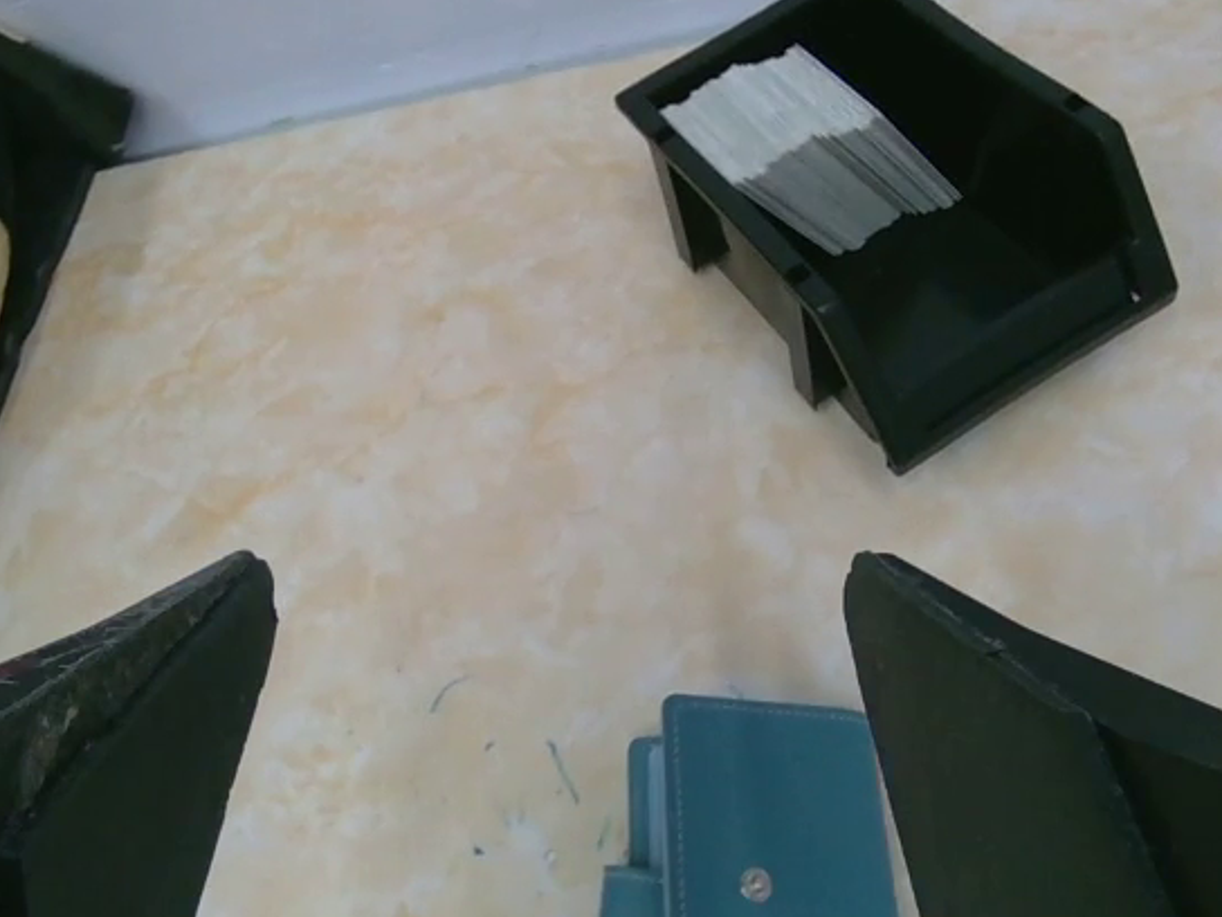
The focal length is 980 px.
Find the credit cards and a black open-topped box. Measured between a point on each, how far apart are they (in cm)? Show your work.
Credit cards: at (816, 149), depth ≈ 36.0 cm
Black open-topped box: at (985, 273), depth ≈ 39.3 cm
Difference in the image plane ≈ 8.6 cm
Depth difference = 39.3 - 36.0 = 3.3 cm
Straight-line distance = √(difference in the image plane² + depth difference²) = √(8.6² + 3.3²) = 9.2 cm
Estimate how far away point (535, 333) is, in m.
0.44
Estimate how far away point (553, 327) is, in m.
0.44
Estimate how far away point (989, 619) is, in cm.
11.1
